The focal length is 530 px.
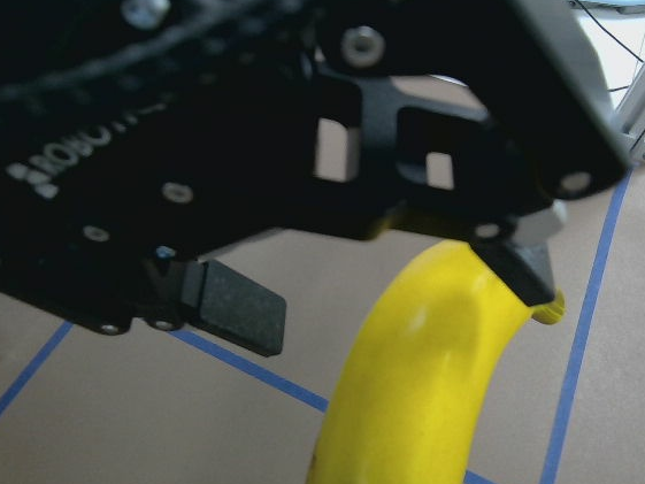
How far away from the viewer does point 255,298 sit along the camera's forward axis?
179 mm

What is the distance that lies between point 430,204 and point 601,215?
48.1cm

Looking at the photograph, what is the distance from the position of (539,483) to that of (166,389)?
29.3 cm

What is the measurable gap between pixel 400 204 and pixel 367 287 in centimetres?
37.8

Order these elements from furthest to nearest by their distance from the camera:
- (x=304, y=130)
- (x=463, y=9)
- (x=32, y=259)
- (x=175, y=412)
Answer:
(x=175, y=412) > (x=32, y=259) > (x=304, y=130) > (x=463, y=9)

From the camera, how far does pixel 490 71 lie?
7.5 centimetres

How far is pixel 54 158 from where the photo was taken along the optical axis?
9.0 centimetres

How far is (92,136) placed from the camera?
86 millimetres

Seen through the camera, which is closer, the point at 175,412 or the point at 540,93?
the point at 540,93

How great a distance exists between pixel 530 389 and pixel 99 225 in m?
0.397

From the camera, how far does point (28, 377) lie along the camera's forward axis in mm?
432

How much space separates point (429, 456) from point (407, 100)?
0.269 ft

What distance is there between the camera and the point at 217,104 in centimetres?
8.4

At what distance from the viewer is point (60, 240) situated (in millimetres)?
114

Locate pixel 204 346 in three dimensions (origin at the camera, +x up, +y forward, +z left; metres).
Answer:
(-0.088, 0.445, 0.100)

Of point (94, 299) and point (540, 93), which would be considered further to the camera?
point (94, 299)

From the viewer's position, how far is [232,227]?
107 mm

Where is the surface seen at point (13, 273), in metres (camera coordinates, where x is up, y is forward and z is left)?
(-0.007, 0.125, 0.073)

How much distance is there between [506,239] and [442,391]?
0.044 meters

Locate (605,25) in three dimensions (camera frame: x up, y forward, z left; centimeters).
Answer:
(34.1, 83.8, -44.5)

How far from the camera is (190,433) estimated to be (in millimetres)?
406

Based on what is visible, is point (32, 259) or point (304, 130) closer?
point (304, 130)

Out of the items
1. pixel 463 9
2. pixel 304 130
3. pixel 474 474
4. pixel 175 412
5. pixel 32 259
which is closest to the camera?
pixel 463 9
